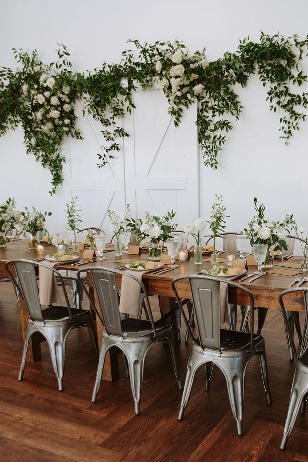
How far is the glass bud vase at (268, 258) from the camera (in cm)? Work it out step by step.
Edges: (268, 249), (267, 269)
True span ≈ 14.1 cm
Apparent span = √((268 − 267)² + (269 − 249)²) = 20 px
Focal length ≈ 450 px
Depth = focal length × true span / apparent span = 450 × 14.1 / 20 = 317.2 cm
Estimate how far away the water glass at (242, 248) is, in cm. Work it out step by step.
Edges: (243, 234), (239, 259)
True span ≈ 19.4 cm
Apparent span = √((243 − 239)² + (259 − 234)²) = 25 px
Depth = focal length × true span / apparent span = 450 × 19.4 / 25 = 349.2 cm
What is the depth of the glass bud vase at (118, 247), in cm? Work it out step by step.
Edges: (119, 235), (119, 256)
True span ≈ 18.4 cm
Apparent span = 256 − 235 = 21 px
Depth = focal length × true span / apparent span = 450 × 18.4 / 21 = 394.3 cm
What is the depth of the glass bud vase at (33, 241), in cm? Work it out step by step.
Edges: (31, 232), (32, 249)
True span ≈ 16.8 cm
Apparent span = √((32 − 31)² + (249 − 232)²) = 17 px
Depth = focal length × true span / apparent span = 450 × 16.8 / 17 = 444.7 cm
